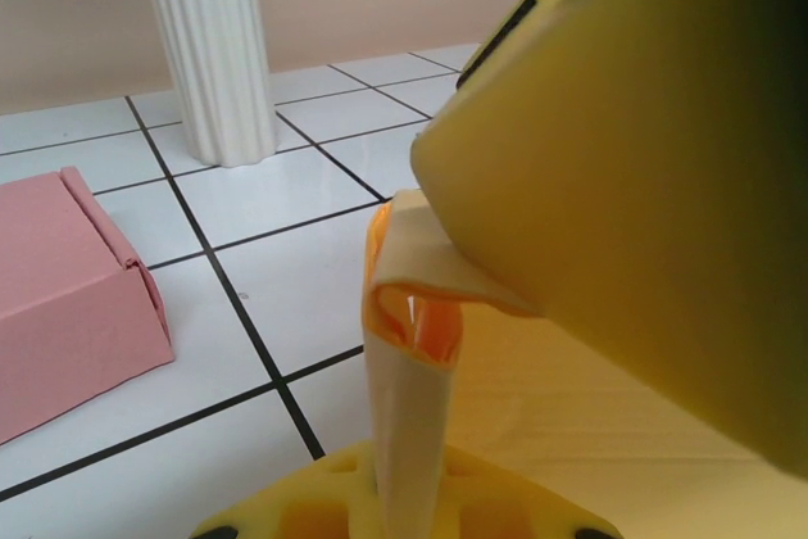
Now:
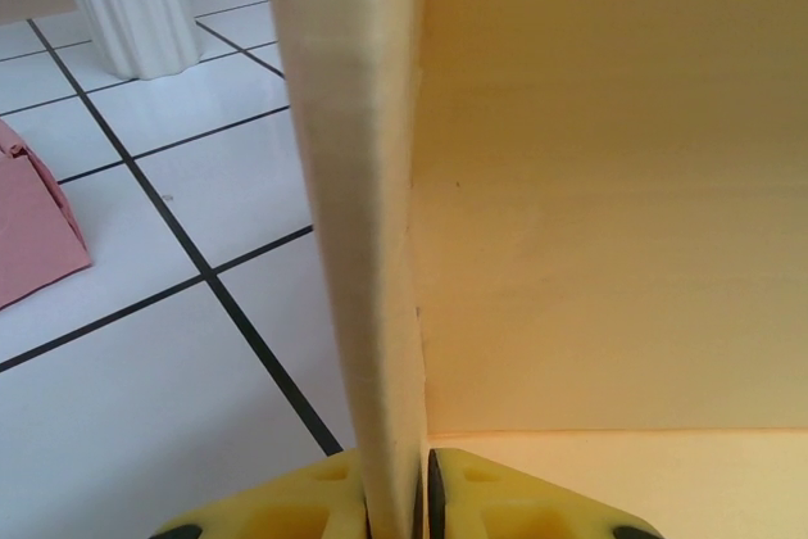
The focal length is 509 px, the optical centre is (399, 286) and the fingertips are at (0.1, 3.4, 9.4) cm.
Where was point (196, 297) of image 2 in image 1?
[267, 403]
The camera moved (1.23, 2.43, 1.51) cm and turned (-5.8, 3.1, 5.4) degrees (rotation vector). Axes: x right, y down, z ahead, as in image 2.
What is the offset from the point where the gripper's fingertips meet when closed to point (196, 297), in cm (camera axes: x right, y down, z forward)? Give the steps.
Match in image 1: (267, 403)
Lens distortion: small
With the camera's turn undone = (267, 403) rotated by (5.8, -3.1, -5.4) degrees = (249, 364)
Shift in y = 364 - 297 = 67 px
Pixels from centre = 364 - 286 = 78 px
Depth = (focal length * move down - pixels from centre * move ahead) / shift = (509 * 2.43 - 78 * 1.51) / 67 = (1236.87 - 117.78) / 67 = 1119.09 / 67 = 16.7 cm
Right of the camera = (x - centre x) * depth / focal length = (196 - 399) * 16.7 / 509 = -6.7 cm
Down from the camera = (y - centre y) * depth / focal length = (297 - 286) * 16.7 / 509 = 0.4 cm
Offset = (right, down, depth) - fingertips = (-6.7, 0.4, 16.7) - (0.1, 3.4, 9.4) = (-6.8, -3.0, 7.3) cm
Between the fingers? no
